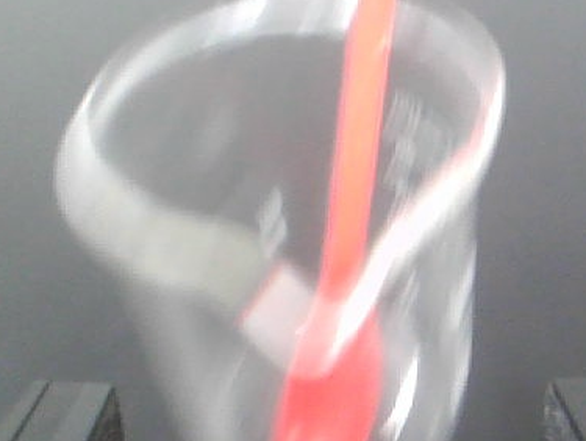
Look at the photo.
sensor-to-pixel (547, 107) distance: 23.7 cm
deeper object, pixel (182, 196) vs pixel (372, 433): pixel (182, 196)
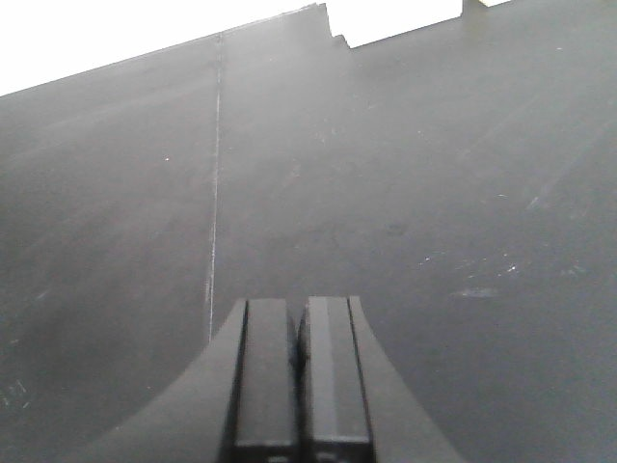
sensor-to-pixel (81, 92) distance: 66.5 cm
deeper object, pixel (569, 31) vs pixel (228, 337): pixel (569, 31)
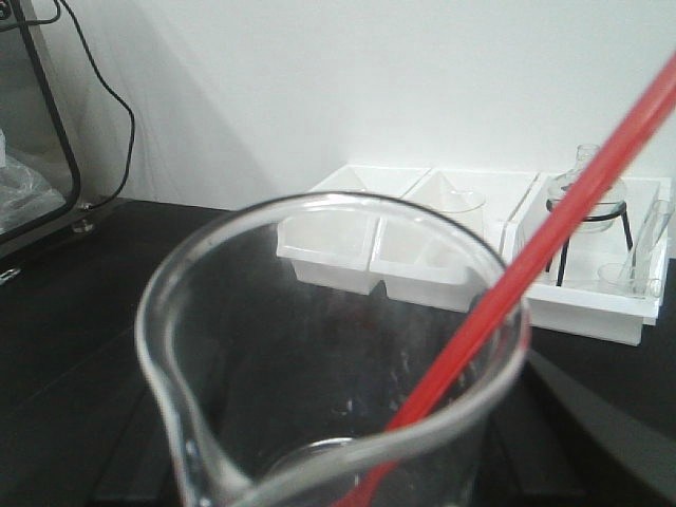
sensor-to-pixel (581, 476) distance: 7.4 cm
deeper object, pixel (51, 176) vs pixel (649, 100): pixel (51, 176)
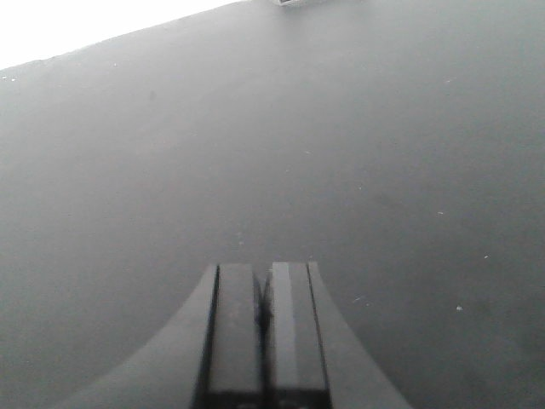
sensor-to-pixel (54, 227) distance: 36.5 cm
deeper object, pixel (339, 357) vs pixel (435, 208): pixel (435, 208)
